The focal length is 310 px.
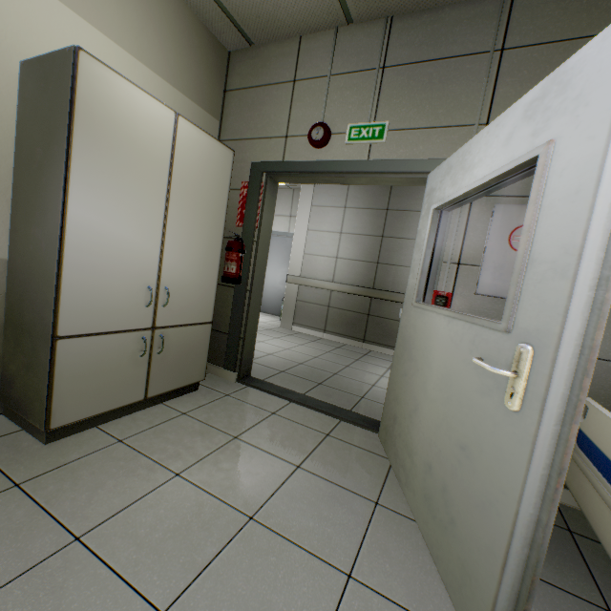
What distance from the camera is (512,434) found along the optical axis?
102cm

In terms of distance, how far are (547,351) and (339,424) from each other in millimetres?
1917

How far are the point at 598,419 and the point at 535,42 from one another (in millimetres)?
2340

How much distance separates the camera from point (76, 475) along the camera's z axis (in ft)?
5.13

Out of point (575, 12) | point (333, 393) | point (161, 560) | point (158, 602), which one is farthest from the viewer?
point (333, 393)

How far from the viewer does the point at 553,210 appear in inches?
39.1

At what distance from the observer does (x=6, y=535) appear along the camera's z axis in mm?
1207

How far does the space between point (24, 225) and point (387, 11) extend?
2951 millimetres

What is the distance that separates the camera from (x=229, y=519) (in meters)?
1.45

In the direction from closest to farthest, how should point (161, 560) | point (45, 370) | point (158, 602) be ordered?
1. point (158, 602)
2. point (161, 560)
3. point (45, 370)

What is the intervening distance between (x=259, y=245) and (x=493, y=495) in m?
2.56

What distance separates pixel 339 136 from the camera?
2604 mm

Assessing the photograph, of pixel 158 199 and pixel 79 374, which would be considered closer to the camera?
pixel 79 374

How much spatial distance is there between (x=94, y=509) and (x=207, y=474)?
21.0 inches

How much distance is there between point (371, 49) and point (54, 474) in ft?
11.7

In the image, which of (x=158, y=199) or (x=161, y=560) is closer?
(x=161, y=560)

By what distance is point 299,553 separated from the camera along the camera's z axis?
4.37 feet

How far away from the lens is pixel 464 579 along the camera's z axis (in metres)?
1.14

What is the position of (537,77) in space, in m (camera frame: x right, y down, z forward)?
(1.52, -1.50, 2.01)

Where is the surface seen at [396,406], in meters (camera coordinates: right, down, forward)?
(0.63, 0.70, 2.12)

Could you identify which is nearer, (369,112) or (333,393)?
(369,112)

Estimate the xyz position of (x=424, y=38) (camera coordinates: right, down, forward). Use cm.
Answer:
(89, -201, 230)

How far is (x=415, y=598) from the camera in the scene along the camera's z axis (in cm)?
122
